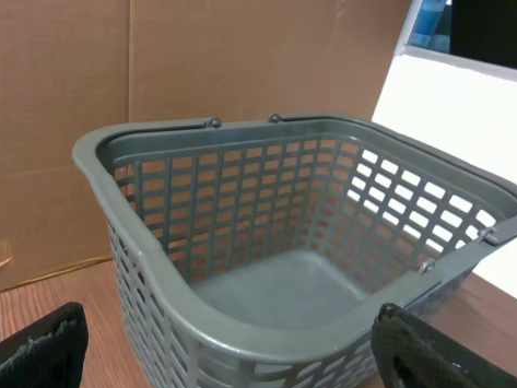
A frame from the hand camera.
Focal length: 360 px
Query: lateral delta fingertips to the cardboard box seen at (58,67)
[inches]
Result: 7.7 in to the left
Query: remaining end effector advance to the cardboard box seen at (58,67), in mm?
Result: 358 mm
